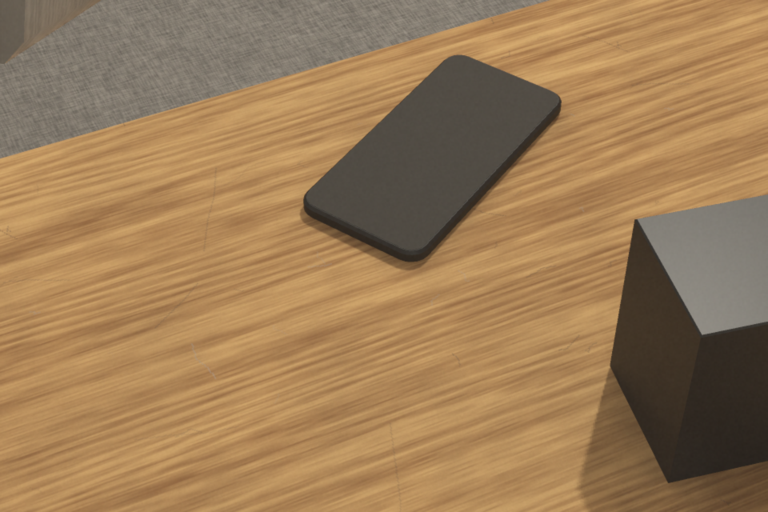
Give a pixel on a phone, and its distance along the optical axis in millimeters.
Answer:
(432, 158), 863 millimeters

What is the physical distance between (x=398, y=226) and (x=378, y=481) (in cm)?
15.5

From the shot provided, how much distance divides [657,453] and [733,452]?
0.033 meters

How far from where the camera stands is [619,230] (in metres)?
0.838

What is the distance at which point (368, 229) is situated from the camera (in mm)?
824

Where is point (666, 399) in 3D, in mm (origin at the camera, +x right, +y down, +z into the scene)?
(122, 62, 706)

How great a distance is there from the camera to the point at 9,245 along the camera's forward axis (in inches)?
32.44

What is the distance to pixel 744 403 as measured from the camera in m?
0.695

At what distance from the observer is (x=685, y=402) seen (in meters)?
0.684

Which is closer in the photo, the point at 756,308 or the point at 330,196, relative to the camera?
the point at 756,308

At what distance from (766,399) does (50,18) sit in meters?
0.405

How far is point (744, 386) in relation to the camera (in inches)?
27.03

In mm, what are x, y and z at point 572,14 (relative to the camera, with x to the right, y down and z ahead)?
(112, -144, 969)

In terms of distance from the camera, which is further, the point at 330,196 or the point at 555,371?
the point at 330,196

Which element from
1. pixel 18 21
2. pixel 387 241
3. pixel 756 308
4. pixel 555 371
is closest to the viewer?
pixel 18 21

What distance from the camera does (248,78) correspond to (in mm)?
1876

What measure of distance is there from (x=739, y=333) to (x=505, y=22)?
35.4cm

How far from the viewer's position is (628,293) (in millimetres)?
728
